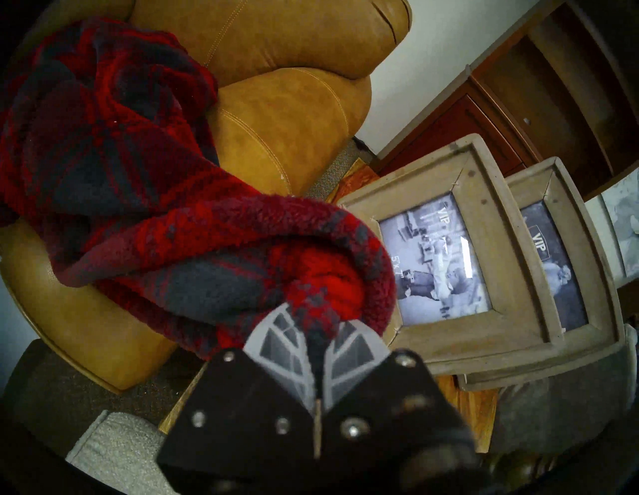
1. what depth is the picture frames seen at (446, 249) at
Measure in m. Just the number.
0.319
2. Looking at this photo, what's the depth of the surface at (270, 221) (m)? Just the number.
0.110
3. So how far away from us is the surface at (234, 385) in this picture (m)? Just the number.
0.065
